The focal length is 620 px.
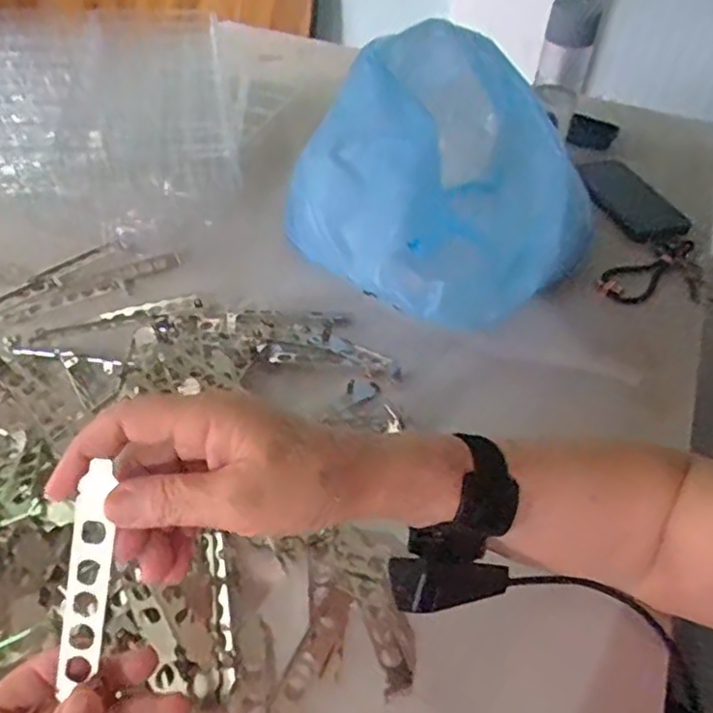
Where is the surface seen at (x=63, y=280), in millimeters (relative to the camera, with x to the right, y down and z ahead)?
(-303, -78, 636)

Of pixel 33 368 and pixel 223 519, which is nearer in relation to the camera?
pixel 223 519

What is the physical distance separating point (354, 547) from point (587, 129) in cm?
89.4

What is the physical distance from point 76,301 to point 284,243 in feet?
0.737

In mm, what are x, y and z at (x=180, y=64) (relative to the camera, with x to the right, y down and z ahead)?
(-230, -382, 806)

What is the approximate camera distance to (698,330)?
70.2cm

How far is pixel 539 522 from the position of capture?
41.2 centimetres

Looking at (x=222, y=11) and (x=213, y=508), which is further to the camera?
(x=222, y=11)

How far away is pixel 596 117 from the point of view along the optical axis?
103.5 centimetres

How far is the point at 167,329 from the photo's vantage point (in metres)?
0.578

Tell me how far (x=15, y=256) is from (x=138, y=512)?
1.532 feet

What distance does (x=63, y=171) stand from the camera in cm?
61.9

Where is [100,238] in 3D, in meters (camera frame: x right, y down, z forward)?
(-0.272, -0.126, 0.656)

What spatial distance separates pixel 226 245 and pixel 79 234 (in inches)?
6.00

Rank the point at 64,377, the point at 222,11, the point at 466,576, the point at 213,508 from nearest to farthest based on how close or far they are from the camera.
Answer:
the point at 213,508 → the point at 466,576 → the point at 64,377 → the point at 222,11

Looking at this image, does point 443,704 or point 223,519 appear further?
point 443,704

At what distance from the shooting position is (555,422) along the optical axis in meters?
0.626

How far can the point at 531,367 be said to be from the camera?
594 millimetres

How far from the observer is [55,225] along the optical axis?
0.641 metres

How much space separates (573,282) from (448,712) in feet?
1.492

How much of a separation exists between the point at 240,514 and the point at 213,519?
13 millimetres

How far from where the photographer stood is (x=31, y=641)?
1.169ft

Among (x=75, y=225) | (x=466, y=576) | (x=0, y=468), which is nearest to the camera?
(x=466, y=576)
